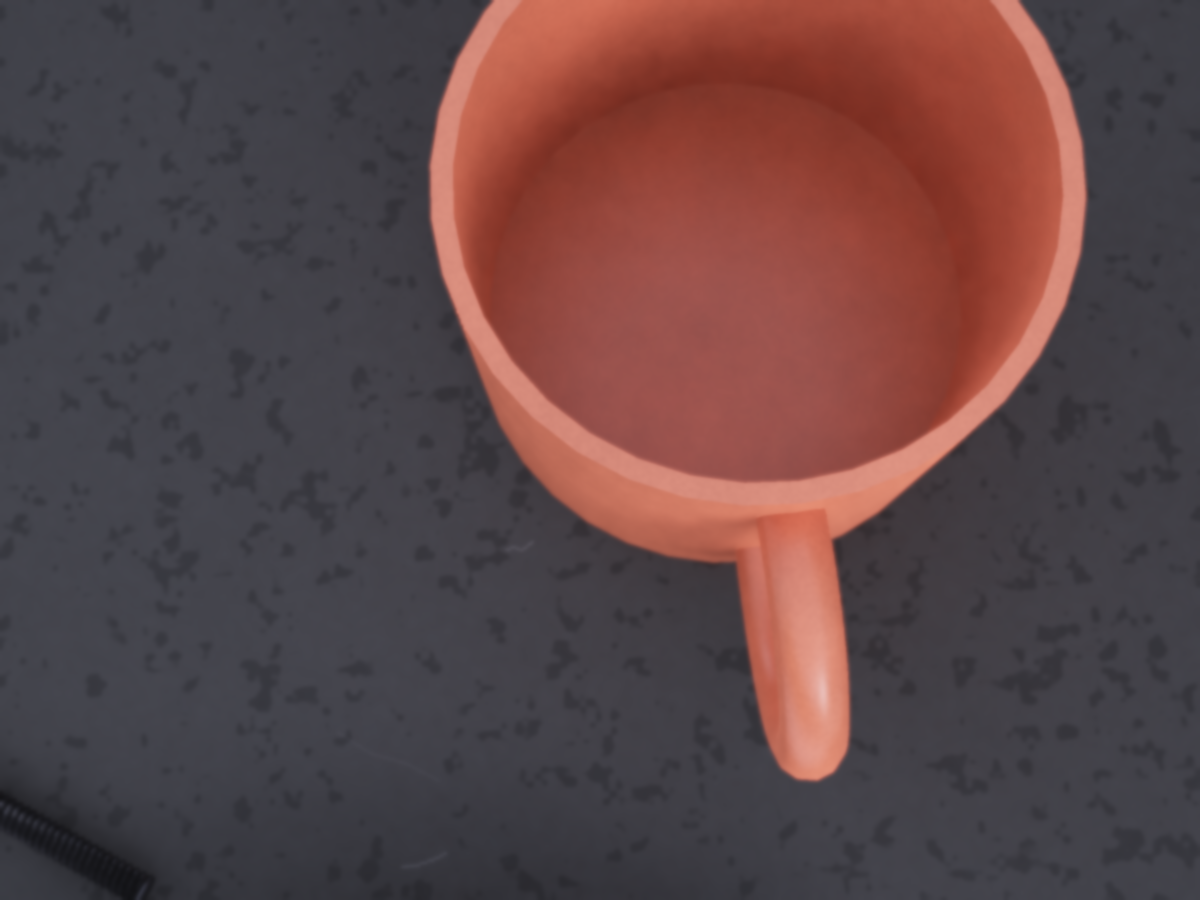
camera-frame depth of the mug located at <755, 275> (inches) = 12.4
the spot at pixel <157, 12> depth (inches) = 12.9
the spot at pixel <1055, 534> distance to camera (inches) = 12.3
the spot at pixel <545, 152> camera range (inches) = 12.3
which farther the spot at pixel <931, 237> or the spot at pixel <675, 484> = spot at pixel <931, 237>
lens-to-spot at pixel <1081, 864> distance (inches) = 11.9
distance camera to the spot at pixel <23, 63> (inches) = 12.9
